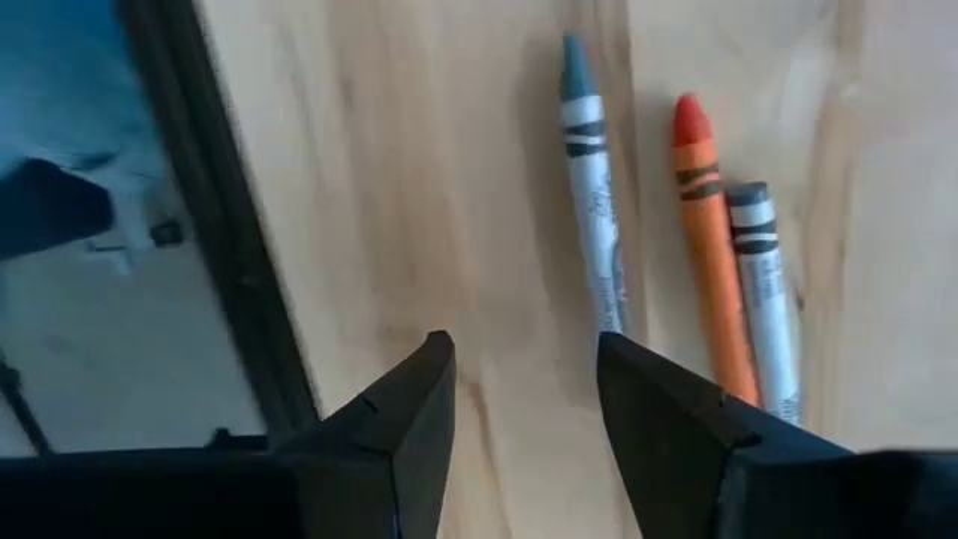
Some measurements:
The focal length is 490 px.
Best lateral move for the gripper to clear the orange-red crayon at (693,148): left.
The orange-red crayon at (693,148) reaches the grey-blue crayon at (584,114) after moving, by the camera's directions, 2 centimetres to the left, 1 centimetre up and 0 centimetres back.
